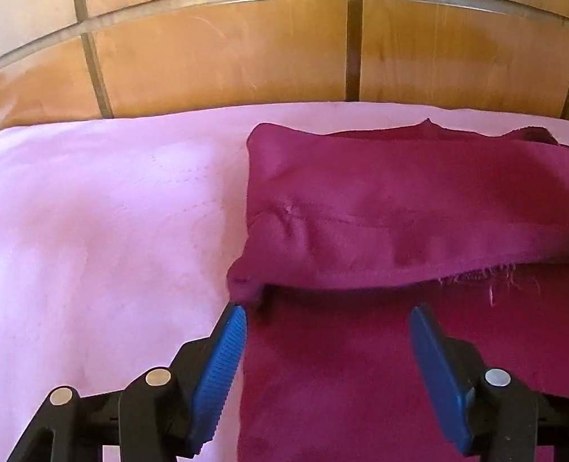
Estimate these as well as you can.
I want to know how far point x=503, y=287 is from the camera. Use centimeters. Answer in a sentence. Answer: Point x=503, y=287 sits about 16.4 centimeters away.
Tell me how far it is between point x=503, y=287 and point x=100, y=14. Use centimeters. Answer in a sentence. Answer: I'd say 57.8 centimeters.
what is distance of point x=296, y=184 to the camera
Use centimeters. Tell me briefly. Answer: Estimated at 21.7 centimeters.
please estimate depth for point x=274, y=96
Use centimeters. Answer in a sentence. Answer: Its depth is about 47.5 centimeters.
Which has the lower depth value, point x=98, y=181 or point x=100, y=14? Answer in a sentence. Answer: The closer one is point x=98, y=181.
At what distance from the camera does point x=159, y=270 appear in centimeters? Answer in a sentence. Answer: It's roughly 21.8 centimeters from the lens.
